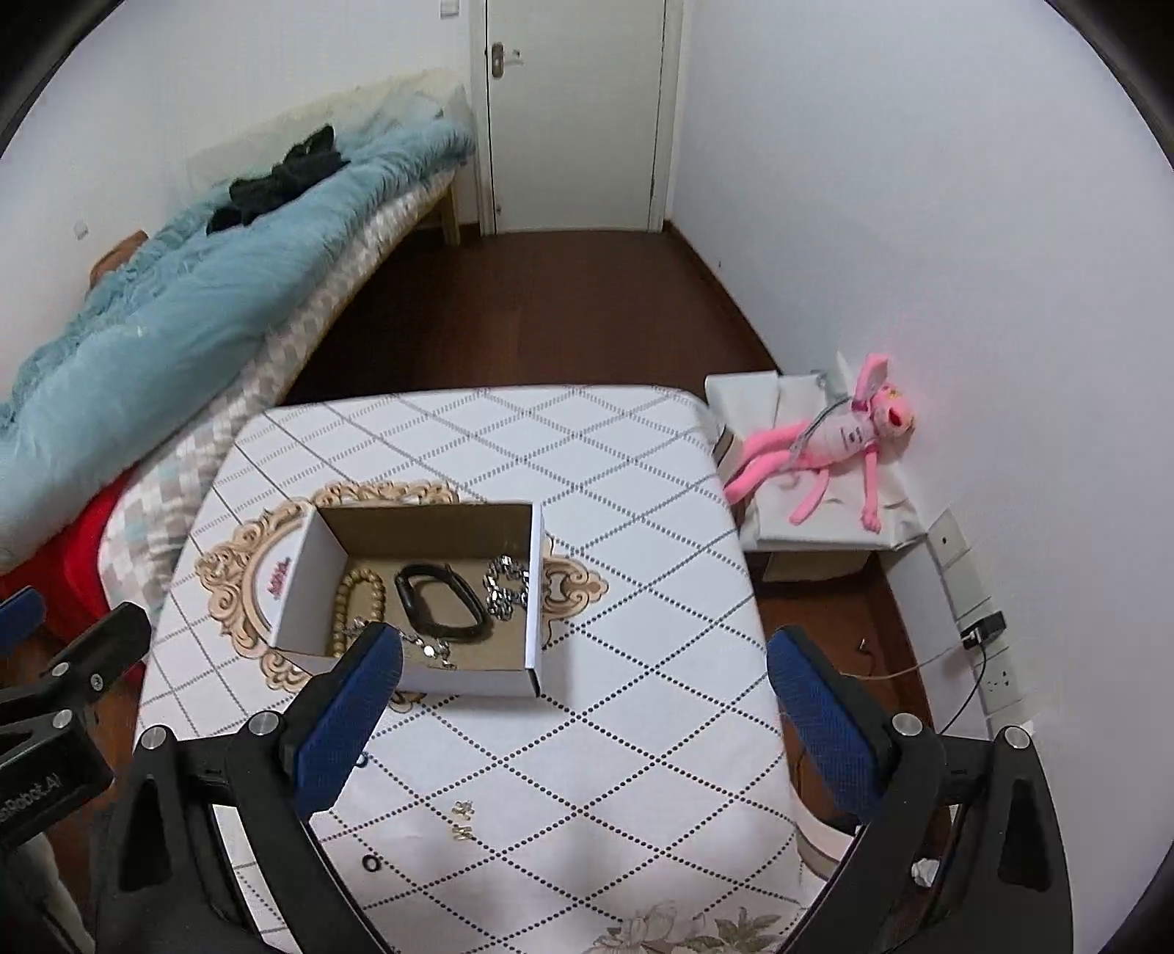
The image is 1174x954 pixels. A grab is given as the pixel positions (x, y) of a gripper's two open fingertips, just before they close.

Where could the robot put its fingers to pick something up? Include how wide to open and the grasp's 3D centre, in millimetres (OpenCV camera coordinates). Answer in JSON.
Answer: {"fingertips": [[393, 597], [500, 608]], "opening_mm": 87, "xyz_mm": [-106, 80, 326]}

